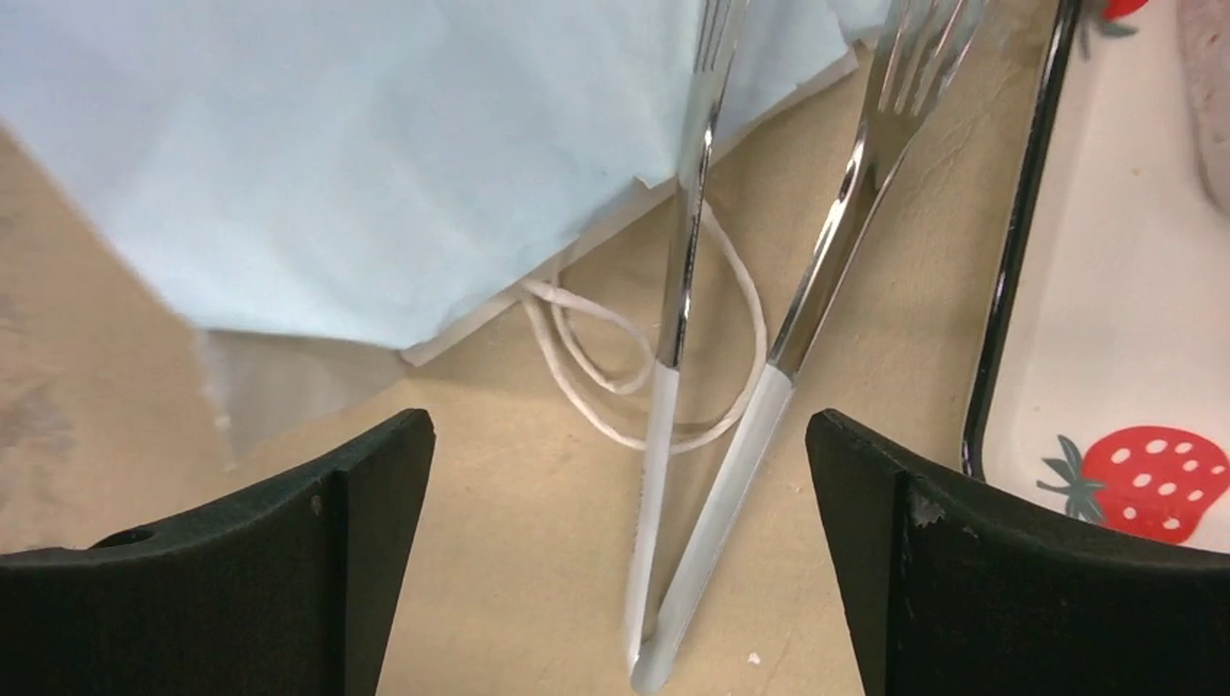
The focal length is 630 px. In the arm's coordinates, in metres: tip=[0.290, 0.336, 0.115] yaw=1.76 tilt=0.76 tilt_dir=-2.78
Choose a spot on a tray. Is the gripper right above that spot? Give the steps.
Tray: at (1100, 405)
Where the gripper would land: (665, 357)
Offset right in the picture ≈ 0.161 m
Offset up in the picture ≈ -0.016 m
Picture right, in the arm's axes = (cos(yaw), sin(yaw)) = (cos(1.76), sin(1.76)) = (-0.188, 0.982)
Picture up, in the arm's axes = (-sin(yaw), cos(yaw)) = (-0.982, -0.188)
Move = offset right × picture right + offset up × picture up = 0.161 × (-0.188, 0.982) + (-0.016) × (-0.982, -0.188) = (-0.015, 0.161) m
Target = tip + move = (0.290, 0.336) + (-0.015, 0.161) = (0.275, 0.497) m
Distance to move = √((-0.015)² + 0.161²) = 0.162 m
Lined up (within 0.02 m)? 0.162 ≥ 0.02, so no
